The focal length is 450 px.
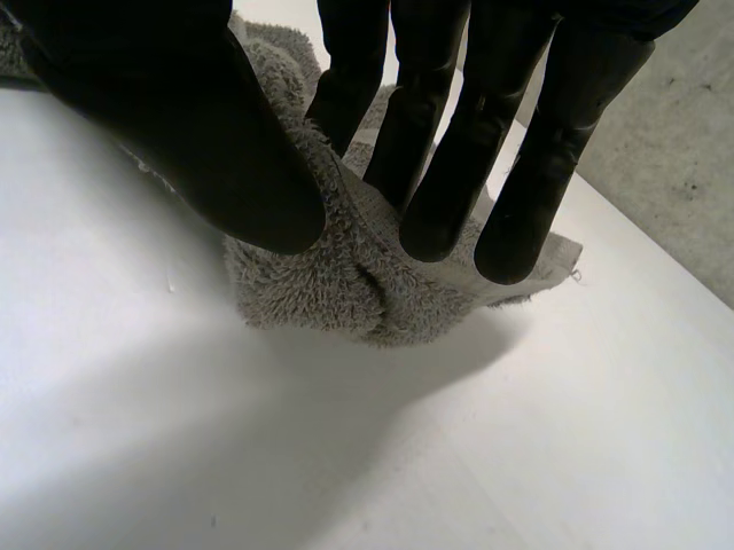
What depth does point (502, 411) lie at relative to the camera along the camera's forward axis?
0.751ft

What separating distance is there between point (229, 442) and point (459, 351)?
5.34 inches

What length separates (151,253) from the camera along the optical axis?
190 millimetres

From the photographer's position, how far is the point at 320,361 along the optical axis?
0.641ft

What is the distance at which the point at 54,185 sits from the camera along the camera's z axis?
191 millimetres

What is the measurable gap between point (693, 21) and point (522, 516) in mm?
620

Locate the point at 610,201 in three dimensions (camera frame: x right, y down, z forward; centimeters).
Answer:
(34.5, -9.8, 62.6)

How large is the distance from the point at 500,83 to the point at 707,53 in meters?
0.593

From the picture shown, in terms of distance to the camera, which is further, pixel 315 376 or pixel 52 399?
pixel 315 376

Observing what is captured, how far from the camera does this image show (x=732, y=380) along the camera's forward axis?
1.322ft

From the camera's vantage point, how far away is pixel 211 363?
169 millimetres

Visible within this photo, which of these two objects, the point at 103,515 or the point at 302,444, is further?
the point at 302,444

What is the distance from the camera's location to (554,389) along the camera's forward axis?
10.31 inches

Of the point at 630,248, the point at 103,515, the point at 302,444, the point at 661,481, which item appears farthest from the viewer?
the point at 630,248

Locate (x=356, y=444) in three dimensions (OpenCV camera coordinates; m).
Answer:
(-0.003, 0.067, 0.176)

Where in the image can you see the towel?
(345, 288)

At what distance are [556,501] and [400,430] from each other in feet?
0.275

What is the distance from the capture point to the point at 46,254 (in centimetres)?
16.7
